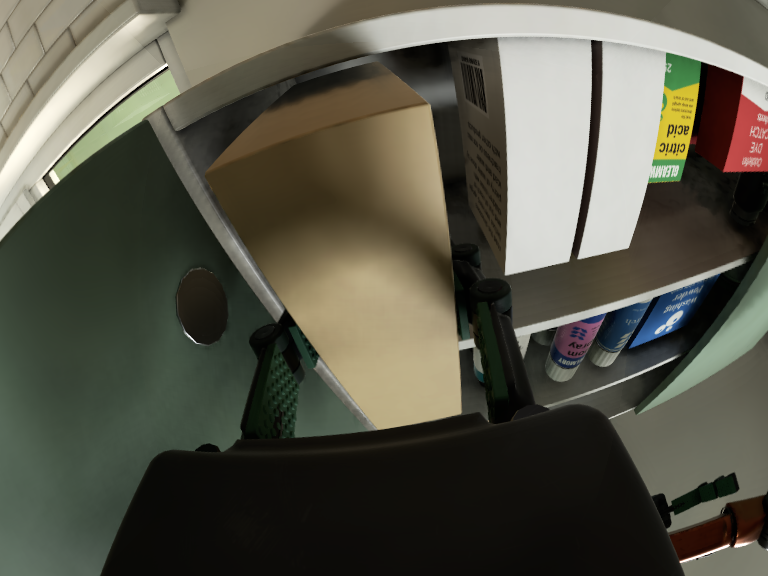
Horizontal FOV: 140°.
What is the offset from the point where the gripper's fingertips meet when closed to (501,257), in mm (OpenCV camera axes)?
(86, -16, 44)

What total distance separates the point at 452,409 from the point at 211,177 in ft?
0.597

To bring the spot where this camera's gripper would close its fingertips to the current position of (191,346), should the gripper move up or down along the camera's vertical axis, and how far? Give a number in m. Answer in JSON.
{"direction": "down", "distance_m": 0.030}

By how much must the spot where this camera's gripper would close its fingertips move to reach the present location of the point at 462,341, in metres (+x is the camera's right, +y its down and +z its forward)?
(0.071, 0.053, 0.098)

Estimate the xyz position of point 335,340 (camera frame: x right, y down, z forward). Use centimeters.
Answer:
(-1.9, 2.1, 12.1)

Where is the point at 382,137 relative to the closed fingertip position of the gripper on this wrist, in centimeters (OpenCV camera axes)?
(0.1, -2.9, -10.3)

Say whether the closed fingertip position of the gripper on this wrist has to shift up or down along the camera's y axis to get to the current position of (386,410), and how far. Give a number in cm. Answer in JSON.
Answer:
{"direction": "down", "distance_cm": 7.9}

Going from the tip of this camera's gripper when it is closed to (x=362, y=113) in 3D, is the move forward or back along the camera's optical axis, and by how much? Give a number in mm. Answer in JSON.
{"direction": "back", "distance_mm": 105}

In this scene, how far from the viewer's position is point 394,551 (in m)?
0.029

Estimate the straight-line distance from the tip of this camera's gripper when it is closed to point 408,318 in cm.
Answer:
5.8

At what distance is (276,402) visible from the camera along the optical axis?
94 millimetres

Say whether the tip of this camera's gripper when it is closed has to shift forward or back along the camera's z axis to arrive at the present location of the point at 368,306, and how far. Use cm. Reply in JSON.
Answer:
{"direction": "back", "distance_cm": 6.1}

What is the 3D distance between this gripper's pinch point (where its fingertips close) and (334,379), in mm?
149

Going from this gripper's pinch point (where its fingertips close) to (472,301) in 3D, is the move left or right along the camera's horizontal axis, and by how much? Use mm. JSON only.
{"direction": "right", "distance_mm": 33}

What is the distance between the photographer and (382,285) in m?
0.102

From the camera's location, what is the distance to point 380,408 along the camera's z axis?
173 millimetres

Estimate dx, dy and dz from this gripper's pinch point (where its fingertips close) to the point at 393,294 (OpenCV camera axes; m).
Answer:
(0.005, 0.008, -0.064)

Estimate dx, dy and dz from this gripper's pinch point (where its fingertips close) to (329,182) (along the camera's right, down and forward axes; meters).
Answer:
(-0.012, -0.020, -0.096)

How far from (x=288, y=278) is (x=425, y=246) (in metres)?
0.044

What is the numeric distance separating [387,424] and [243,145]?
0.181m
